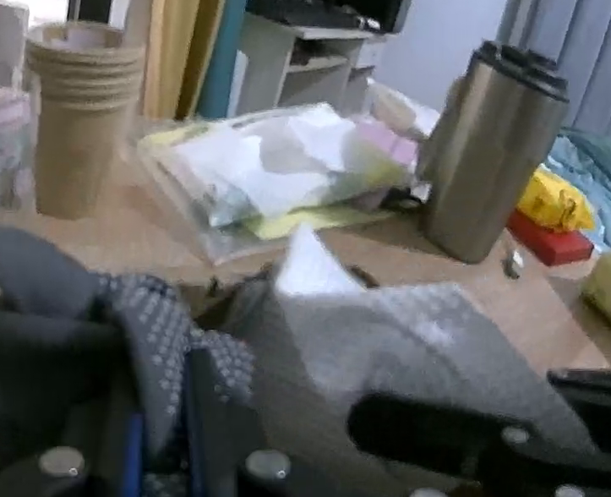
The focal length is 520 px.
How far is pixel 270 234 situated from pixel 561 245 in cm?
31.4

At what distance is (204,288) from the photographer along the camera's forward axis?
0.188m

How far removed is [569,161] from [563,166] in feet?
0.133

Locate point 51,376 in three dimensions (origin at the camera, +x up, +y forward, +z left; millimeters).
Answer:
(-29, 101, 54)

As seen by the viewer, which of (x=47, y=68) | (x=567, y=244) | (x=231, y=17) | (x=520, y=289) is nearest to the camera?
(x=47, y=68)

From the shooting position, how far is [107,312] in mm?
105

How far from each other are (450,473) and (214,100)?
3.659 ft

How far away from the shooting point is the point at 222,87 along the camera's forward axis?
1.149 metres

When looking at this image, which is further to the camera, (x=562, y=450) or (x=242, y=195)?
(x=242, y=195)

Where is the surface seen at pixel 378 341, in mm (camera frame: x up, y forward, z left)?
(-27, 155, -23)

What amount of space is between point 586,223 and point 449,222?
21.3cm

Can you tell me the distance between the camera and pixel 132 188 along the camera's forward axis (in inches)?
13.76

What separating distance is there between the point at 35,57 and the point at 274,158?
185mm

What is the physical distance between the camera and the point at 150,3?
0.825 m

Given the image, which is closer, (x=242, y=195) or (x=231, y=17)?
(x=242, y=195)

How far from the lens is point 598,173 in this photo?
73.11 inches

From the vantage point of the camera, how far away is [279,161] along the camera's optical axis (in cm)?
37.2

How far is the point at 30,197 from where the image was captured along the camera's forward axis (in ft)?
0.771

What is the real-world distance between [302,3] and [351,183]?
1282 millimetres

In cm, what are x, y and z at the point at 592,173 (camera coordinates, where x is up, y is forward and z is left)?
(27.7, 184.9, -118.5)

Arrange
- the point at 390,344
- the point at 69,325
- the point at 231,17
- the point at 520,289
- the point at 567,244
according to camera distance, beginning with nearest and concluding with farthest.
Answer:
1. the point at 69,325
2. the point at 390,344
3. the point at 520,289
4. the point at 567,244
5. the point at 231,17

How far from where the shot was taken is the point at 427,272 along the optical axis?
38.7 cm

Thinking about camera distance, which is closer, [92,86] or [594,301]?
[92,86]
